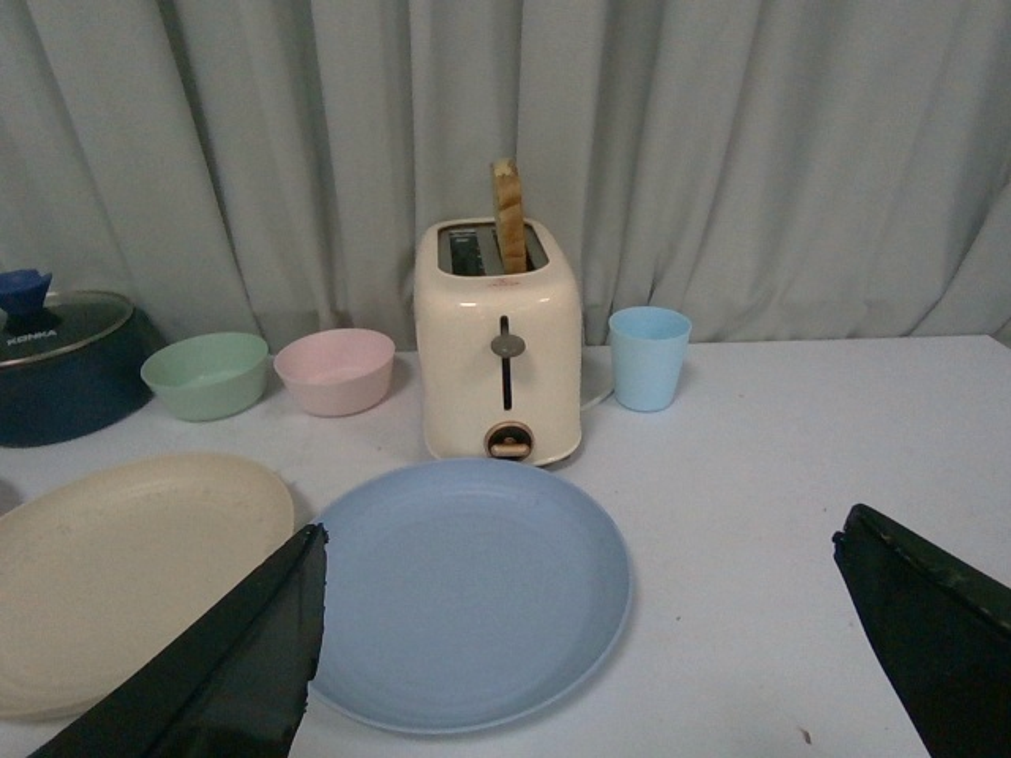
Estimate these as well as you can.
### Suppose you stand behind the camera facing the same way. Which shoulder, right or left, is the dark pot near x=71, y=356 farther from?
A. right B. left
A

### Which way should the pink bowl near x=338, y=363 slide to reach the farther side edge of the photo, left or right?
A. right B. left
A

